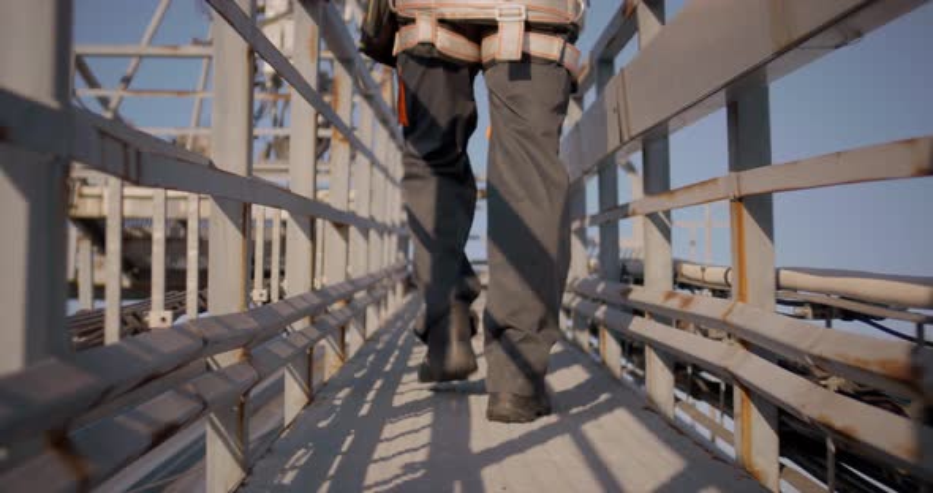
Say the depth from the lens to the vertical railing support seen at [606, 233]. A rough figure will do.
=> roughly 3.0 metres
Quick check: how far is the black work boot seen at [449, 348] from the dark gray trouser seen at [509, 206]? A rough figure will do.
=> roughly 0.5 metres
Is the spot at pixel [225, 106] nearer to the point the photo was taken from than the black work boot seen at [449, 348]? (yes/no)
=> yes
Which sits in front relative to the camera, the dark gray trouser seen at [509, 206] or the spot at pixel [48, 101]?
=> the spot at pixel [48, 101]
